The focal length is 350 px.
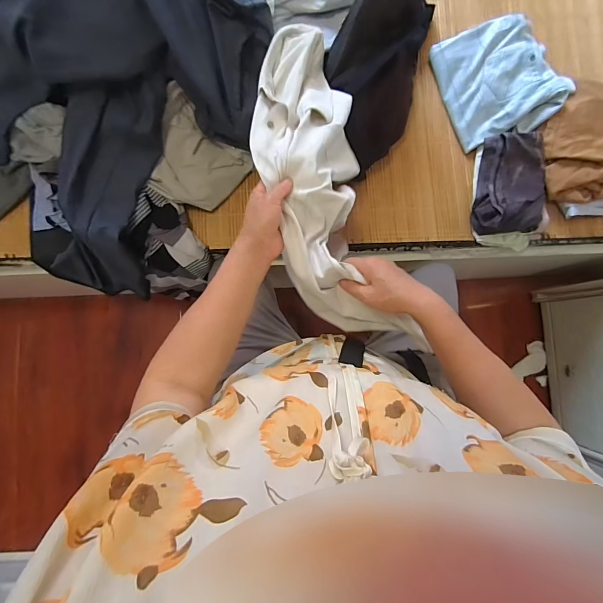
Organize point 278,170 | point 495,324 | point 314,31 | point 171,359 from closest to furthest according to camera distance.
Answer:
point 171,359 → point 278,170 → point 314,31 → point 495,324

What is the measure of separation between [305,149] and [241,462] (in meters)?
0.401

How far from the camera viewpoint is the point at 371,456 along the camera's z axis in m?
0.296

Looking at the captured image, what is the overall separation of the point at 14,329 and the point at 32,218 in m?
0.555

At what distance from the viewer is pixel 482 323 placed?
43.02 inches

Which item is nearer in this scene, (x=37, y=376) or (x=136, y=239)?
(x=136, y=239)

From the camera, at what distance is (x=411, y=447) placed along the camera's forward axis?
0.301 metres

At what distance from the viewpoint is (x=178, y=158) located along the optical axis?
67.5 cm

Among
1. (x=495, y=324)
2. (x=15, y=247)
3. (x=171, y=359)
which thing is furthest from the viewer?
(x=495, y=324)

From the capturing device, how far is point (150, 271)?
728 millimetres

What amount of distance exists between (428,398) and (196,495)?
235 mm

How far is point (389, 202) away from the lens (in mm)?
739

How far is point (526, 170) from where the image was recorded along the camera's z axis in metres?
0.729

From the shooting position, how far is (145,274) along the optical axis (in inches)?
29.04

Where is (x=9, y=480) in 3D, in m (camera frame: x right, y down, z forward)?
(-0.870, 0.533, 1.050)

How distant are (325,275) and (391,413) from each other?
213 millimetres

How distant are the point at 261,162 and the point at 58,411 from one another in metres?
1.071

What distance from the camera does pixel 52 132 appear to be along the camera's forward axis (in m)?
0.623

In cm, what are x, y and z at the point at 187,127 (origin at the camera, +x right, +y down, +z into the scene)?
(-21.6, -32.9, 66.7)

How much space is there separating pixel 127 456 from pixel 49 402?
3.539 ft

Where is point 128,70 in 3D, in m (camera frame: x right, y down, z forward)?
(-0.278, -0.372, 0.567)

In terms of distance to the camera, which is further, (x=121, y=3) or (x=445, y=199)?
(x=445, y=199)

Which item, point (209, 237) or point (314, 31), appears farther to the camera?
point (209, 237)
